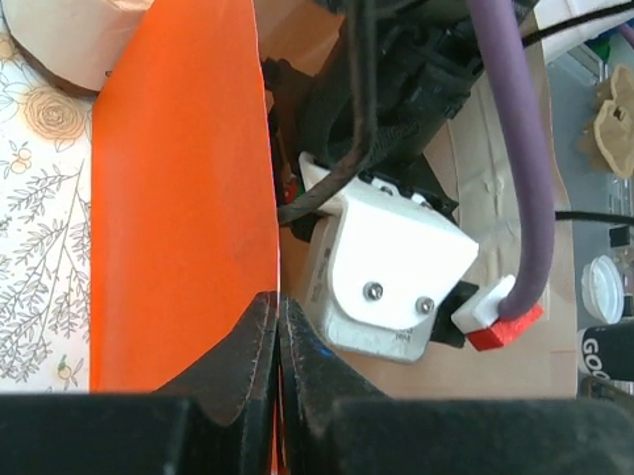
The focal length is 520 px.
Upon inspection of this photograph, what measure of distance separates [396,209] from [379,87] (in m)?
0.055

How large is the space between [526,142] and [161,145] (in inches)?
6.31

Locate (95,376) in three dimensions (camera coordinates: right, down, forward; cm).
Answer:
(-14.1, 8.9, 31.7)

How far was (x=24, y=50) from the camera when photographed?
350 millimetres

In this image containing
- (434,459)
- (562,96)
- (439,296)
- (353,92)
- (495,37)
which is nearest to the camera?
(434,459)

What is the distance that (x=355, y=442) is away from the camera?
31 millimetres

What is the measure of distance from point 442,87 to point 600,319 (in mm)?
631

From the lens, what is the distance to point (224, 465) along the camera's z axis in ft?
0.153

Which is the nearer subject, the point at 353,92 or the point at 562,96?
the point at 353,92

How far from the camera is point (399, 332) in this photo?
0.531 feet

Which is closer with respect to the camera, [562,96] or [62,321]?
[62,321]

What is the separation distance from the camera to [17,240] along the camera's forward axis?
32.4cm

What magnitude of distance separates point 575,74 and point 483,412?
2.931 ft

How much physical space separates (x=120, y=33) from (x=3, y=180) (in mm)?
124

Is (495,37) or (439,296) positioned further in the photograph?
(439,296)

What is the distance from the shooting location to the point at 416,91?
193 mm

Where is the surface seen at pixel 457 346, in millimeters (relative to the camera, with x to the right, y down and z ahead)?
(47, 36, 175)

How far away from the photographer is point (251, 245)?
0.147m

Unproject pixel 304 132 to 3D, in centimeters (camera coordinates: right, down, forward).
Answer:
(-0.5, -4.2, 20.6)

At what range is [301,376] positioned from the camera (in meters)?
0.084

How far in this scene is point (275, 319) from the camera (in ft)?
0.393

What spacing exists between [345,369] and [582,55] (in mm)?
896

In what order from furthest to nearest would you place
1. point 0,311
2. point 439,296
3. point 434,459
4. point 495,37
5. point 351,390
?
1. point 0,311
2. point 439,296
3. point 495,37
4. point 351,390
5. point 434,459
